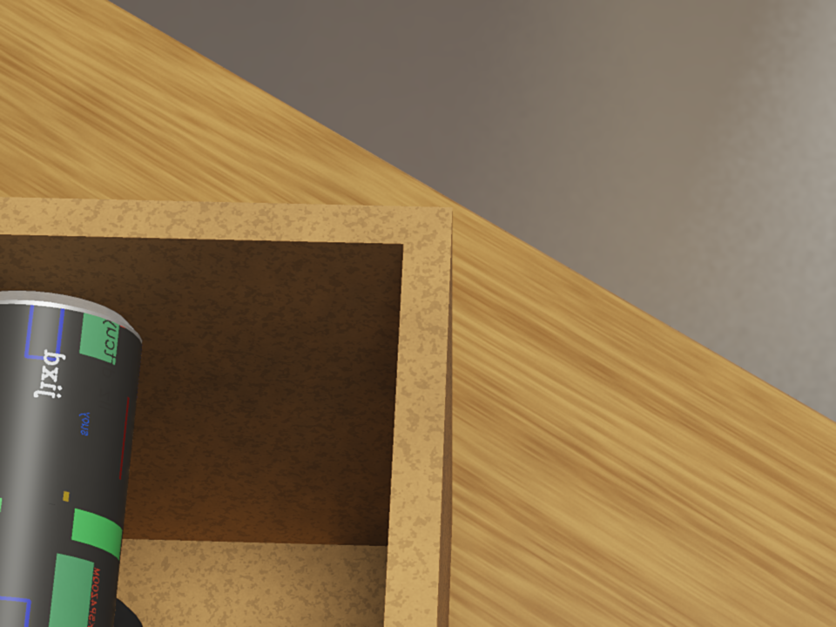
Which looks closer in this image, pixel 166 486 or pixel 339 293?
pixel 339 293

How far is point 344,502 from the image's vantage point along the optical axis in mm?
734

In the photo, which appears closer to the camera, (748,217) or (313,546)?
(313,546)

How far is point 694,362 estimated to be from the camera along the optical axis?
2.623 feet

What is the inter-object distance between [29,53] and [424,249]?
317mm

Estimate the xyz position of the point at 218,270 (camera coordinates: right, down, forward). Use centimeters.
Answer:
(-5.5, -1.2, 63.2)

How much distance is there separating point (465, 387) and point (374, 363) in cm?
13.1

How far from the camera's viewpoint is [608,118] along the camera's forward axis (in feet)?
5.564

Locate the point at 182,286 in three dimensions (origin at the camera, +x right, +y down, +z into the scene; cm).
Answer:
(-6.5, -0.7, 63.9)

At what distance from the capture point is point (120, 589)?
74.8 centimetres

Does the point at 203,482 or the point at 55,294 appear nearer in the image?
the point at 55,294

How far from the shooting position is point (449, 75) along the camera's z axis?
1.722m

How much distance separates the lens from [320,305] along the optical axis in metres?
0.644

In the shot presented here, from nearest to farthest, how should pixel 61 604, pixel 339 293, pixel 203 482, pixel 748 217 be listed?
pixel 61 604 → pixel 339 293 → pixel 203 482 → pixel 748 217

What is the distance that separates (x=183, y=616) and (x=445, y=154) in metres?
0.965

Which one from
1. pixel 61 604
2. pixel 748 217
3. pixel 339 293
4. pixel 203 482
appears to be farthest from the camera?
pixel 748 217

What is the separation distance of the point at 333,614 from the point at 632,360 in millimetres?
142

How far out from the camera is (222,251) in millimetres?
625

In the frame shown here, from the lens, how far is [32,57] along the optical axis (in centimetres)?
88.3

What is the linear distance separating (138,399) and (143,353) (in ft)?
0.083

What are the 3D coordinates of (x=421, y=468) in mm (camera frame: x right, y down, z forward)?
(1, 39, 579)

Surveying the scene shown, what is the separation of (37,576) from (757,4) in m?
1.279

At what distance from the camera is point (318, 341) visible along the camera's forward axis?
659 millimetres
